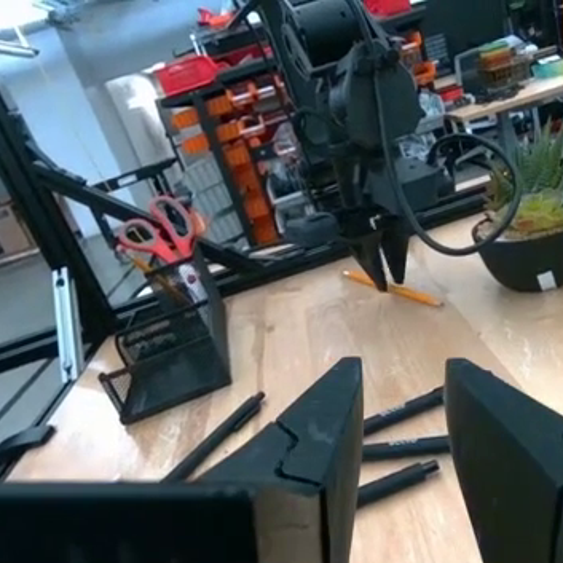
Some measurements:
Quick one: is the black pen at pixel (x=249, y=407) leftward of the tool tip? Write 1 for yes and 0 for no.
1

